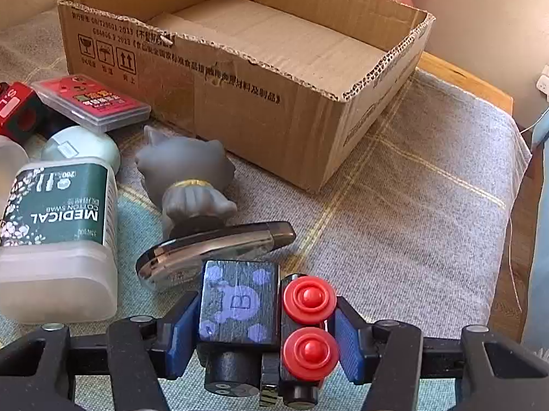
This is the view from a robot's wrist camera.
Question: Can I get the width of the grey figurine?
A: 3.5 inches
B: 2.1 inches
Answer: B

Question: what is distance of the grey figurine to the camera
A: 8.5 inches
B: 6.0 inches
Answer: A

